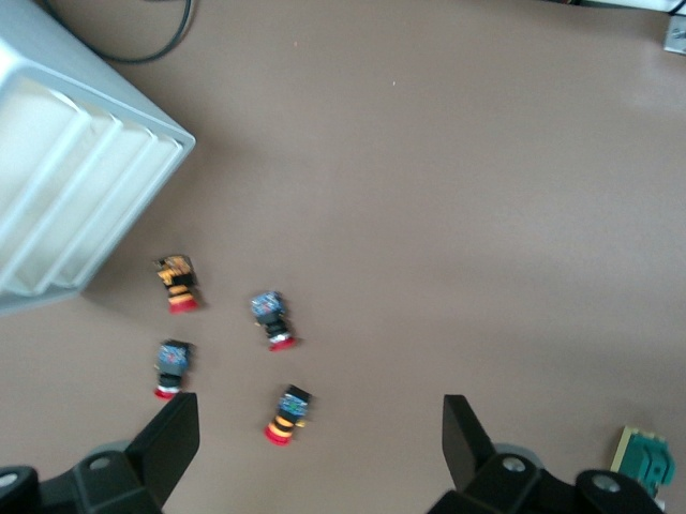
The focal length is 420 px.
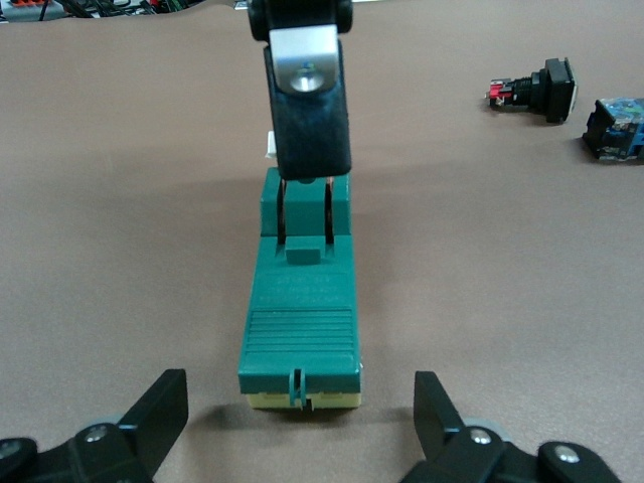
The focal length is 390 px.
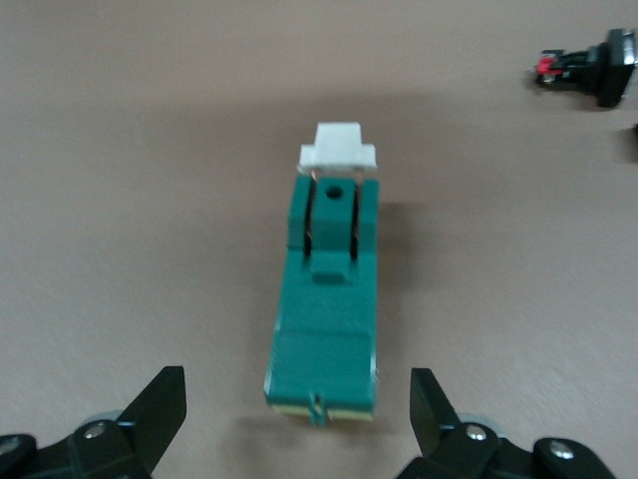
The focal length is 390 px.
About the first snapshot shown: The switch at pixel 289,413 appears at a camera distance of 56.9 centimetres.
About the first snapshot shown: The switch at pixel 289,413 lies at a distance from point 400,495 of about 20.5 centimetres.
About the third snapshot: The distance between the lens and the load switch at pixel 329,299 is 17.1 centimetres.
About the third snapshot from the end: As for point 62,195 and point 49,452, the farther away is point 49,452.
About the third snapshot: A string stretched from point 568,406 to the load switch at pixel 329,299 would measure 11.5 centimetres.
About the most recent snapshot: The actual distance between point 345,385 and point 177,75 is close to 30.7 centimetres.
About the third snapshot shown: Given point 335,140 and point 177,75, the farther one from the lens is point 177,75.
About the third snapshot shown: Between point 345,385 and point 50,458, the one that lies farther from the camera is point 345,385.
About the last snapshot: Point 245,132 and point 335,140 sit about 11.2 centimetres from each other.
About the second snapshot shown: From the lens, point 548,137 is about 29.3 centimetres away.
